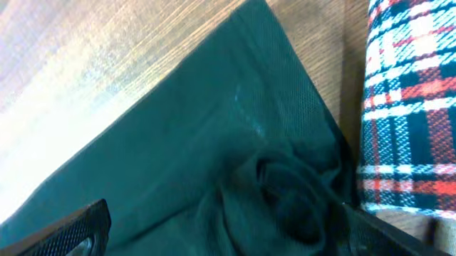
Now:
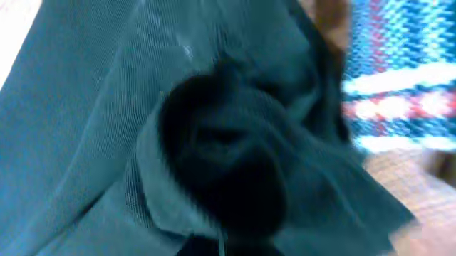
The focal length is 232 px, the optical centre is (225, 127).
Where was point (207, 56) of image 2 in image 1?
[267, 135]
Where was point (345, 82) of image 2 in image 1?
[358, 167]
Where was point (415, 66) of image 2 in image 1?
[396, 164]
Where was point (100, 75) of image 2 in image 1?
[183, 133]
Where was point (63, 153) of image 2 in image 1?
[135, 185]
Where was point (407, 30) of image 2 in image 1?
[392, 144]
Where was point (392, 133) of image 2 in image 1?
[385, 202]
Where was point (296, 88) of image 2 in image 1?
[325, 166]
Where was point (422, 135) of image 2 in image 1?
[402, 204]
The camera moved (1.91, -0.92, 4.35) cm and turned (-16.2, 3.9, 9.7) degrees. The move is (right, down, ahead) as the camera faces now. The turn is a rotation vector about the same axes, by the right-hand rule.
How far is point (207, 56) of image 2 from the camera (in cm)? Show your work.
In image 1: (267, 135)
Lens distortion: small
Without the rotation = (267, 135) rotated by (16.2, -3.9, -9.7) degrees = (247, 63)
Disparity in x = 247 − 207 = 40 px
Pixels from centre = 247 − 225 = 22 px
Depth = (focal length × move right − pixels from centre × move ahead) / disparity = (232 × 1.91 − 22 × 4.35) / 40 = (443.12 − 95.7) / 40 = 347.42 / 40 = 8.7 cm
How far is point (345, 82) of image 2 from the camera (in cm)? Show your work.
In image 1: (358, 167)
Lens distortion: small
Without the rotation = (358, 167) rotated by (16.2, -3.9, -9.7) degrees = (338, 80)
Disparity in x = 338 − 345 = -7 px, too small to triangulate
Depth by eye ≈ 6.3 cm
